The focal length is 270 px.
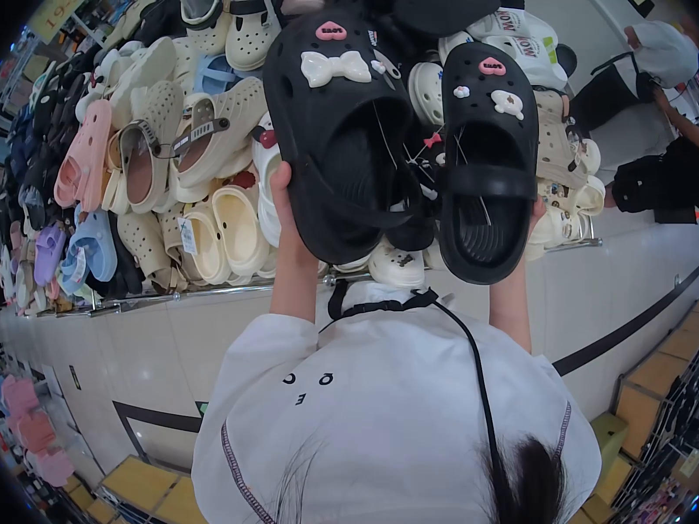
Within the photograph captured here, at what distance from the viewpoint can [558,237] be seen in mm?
485

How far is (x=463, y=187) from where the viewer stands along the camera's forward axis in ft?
0.62

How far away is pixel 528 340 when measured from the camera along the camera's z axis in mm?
325

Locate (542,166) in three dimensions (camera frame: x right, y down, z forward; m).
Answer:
(0.397, -0.201, 0.424)

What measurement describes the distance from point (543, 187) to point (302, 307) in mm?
593

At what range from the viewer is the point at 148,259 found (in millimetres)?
508

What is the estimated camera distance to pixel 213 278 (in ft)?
1.76

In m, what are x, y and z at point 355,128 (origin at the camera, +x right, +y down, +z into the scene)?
(0.005, -0.134, 0.246)

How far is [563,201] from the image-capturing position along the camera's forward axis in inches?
19.01

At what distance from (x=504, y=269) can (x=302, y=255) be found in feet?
0.72

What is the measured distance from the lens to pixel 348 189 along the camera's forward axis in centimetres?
25.9

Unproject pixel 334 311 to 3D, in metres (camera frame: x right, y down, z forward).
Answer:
(-0.023, 0.080, 0.424)

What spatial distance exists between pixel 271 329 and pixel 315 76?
267 millimetres

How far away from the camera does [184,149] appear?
37.9 cm

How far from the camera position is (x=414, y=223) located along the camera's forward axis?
1.517ft
